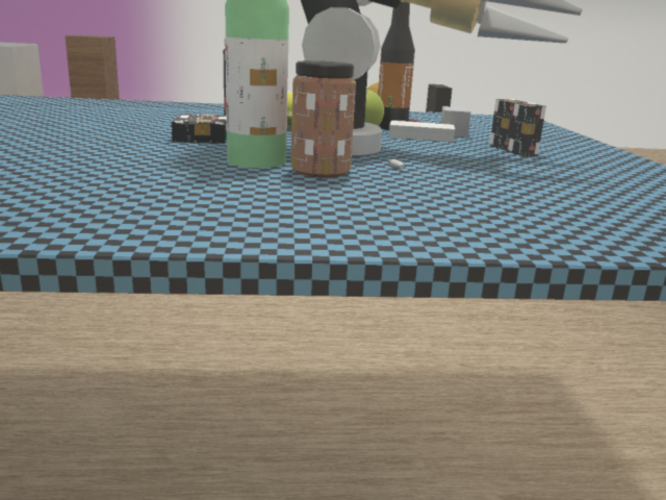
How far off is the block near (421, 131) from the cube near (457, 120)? About 3.2 in.
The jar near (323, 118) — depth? About 26.6 in.
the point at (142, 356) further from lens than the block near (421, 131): Yes.
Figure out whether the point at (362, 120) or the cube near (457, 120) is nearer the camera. The point at (362, 120).
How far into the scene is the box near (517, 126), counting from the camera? About 35.3 in.
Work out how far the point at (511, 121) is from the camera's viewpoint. About 35.8 in.
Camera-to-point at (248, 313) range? About 80.3 in.
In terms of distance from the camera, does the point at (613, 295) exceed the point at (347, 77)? No.
